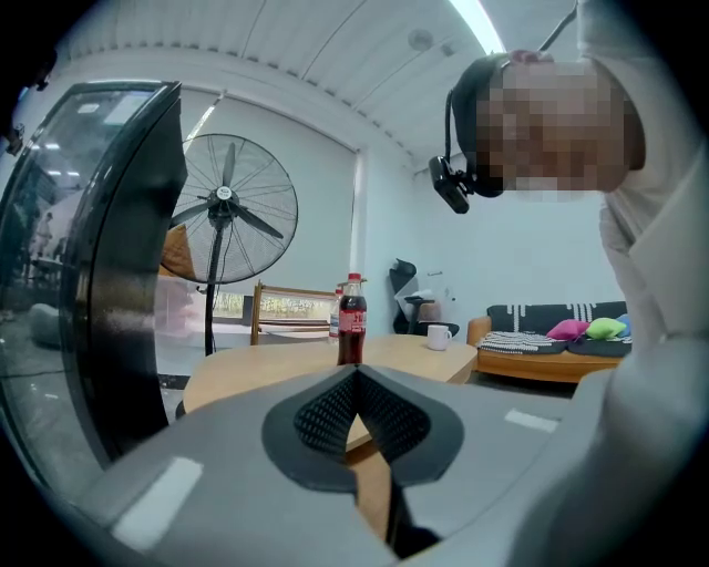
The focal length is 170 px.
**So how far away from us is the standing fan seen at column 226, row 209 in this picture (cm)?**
It's roughly 61 cm from the lens.

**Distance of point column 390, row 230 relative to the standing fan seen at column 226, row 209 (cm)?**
It comes to 159 cm.

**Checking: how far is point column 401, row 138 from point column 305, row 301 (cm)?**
roughly 252 cm

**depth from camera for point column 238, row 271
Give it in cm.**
Approximately 65 cm.

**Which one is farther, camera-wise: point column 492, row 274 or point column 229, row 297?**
Point column 492, row 274, it's more distant.

